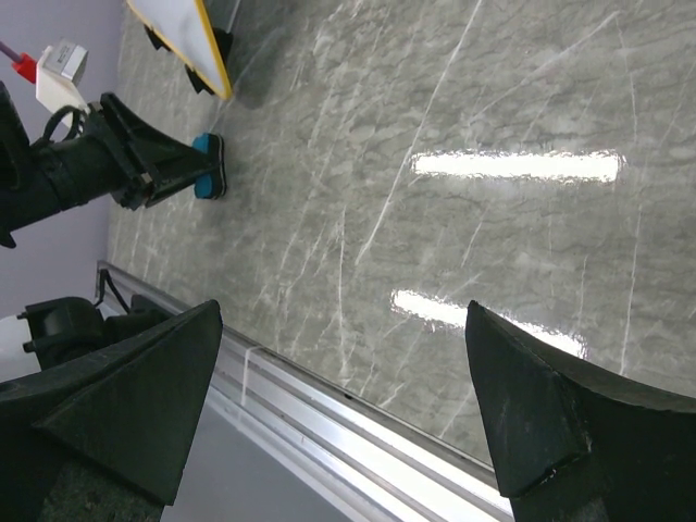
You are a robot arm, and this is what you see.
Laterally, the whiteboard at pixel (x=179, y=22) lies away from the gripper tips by 0.174 m to the left.
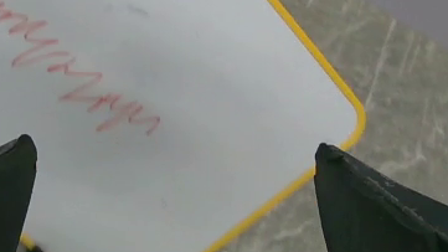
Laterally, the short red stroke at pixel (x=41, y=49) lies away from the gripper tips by 0.107 m to the left.
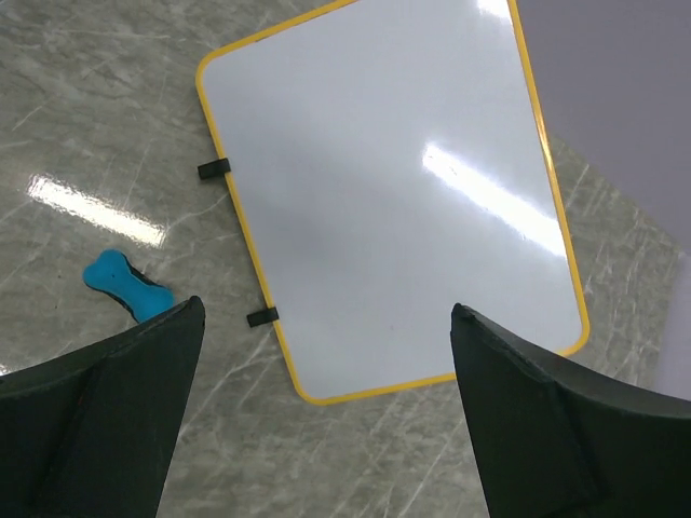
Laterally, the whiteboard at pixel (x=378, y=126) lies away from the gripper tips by 0.031 m to the right.
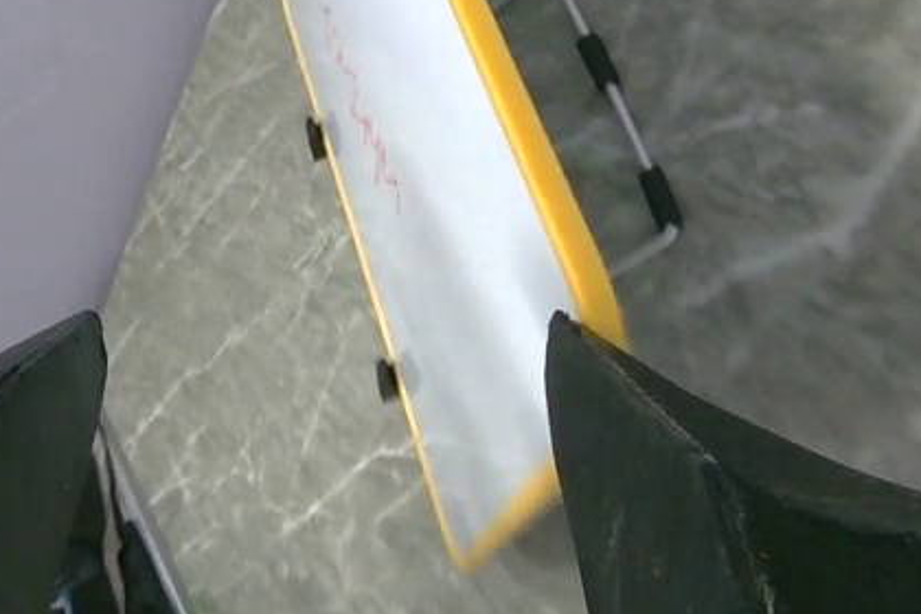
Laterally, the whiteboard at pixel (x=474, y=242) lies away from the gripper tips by 0.034 m to the right.
